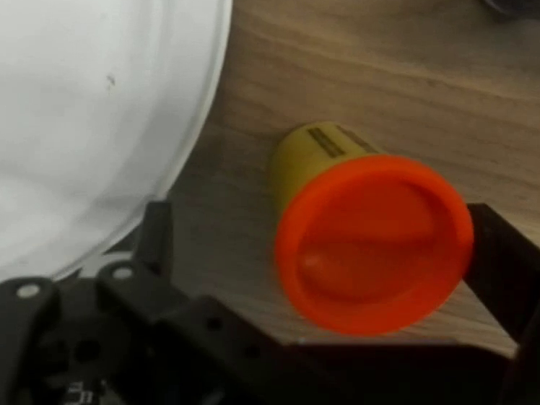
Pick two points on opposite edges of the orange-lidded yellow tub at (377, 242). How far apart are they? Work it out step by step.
Real size ≈ 4.9 cm
Edge pixels: (317, 325), (395, 156)
Size in the image = √((395 - 317)² + (325 - 156)²) = 186 px
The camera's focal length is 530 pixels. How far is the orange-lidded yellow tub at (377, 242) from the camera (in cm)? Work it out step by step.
Distance = focal length × real size / size in the image = 530 × 4.9 / 186 = 14.0 cm
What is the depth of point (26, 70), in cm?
16.4
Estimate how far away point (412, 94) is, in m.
0.178
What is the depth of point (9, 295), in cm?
10.5
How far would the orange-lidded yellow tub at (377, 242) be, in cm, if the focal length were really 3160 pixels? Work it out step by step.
Distance = focal length × real size / size in the image = 3160 × 4.9 / 186 = 83.2 cm
